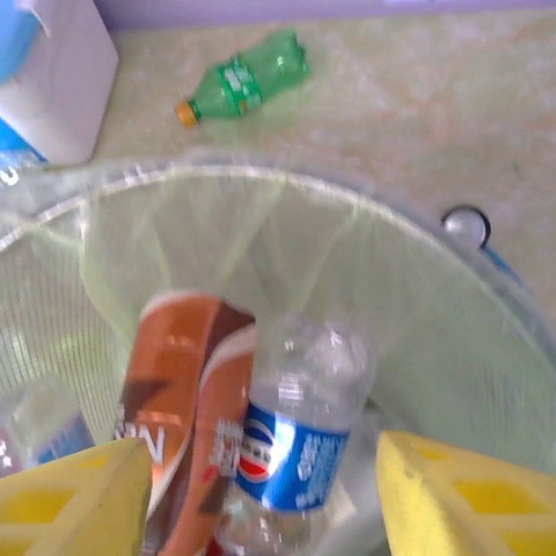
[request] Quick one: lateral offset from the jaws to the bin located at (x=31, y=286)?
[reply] 9.8 centimeters to the left
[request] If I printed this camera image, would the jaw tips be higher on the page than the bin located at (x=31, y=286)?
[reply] nope
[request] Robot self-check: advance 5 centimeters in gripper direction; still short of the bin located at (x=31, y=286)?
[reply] yep
